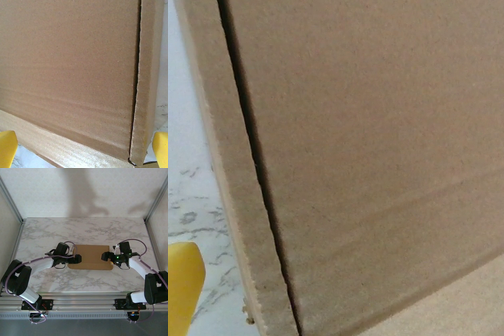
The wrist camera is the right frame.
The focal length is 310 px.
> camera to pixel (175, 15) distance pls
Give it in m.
Roughly 0.117 metres.
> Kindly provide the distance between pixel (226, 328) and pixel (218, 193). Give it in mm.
Roughly 54 millimetres.
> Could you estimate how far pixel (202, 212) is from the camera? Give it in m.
Roughly 0.124 metres.
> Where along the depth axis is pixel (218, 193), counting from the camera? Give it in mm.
Roughly 126 millimetres.
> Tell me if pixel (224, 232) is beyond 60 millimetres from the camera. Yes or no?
Yes.
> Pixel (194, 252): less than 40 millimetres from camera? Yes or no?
No.
